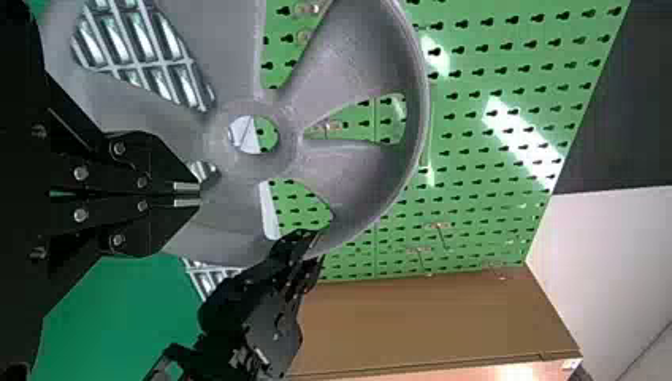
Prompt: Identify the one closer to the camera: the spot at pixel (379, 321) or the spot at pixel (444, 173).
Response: The spot at pixel (444, 173)

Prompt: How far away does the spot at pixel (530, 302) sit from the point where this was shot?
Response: 106.0 cm

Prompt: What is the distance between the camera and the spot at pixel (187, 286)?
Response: 87.9 cm

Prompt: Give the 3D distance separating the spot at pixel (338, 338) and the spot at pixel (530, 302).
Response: 60.7 cm

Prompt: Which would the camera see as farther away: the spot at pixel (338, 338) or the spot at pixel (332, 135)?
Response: The spot at pixel (338, 338)

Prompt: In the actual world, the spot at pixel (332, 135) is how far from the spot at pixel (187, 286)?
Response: 53.3 cm

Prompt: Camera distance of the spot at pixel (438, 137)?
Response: 82.4 cm

